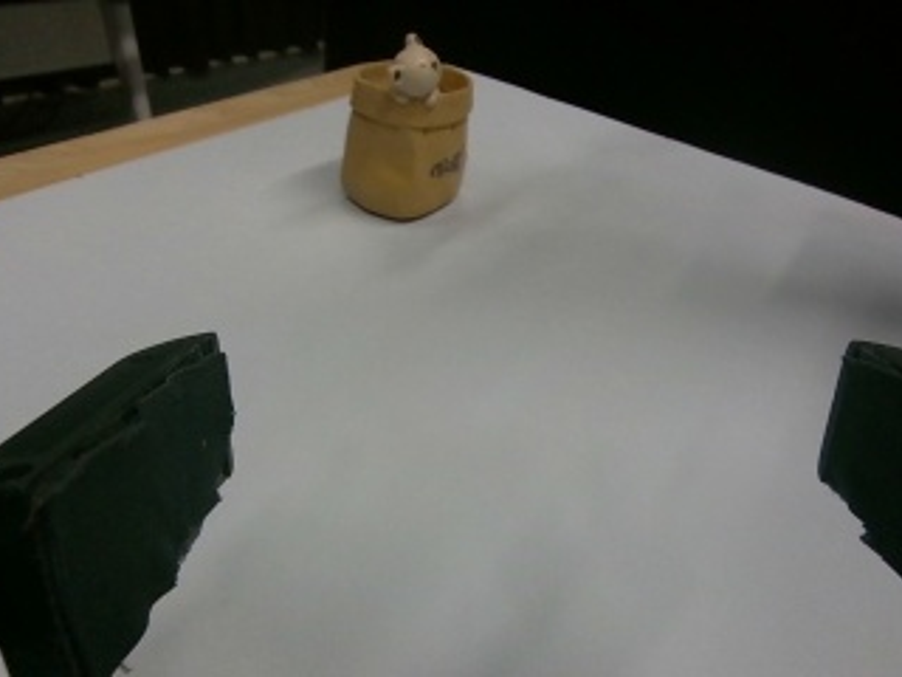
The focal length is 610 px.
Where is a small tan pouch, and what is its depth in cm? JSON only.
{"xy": [407, 133], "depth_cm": 35.9}
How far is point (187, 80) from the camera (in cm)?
238.9
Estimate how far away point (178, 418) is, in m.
0.074
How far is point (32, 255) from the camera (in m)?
0.318
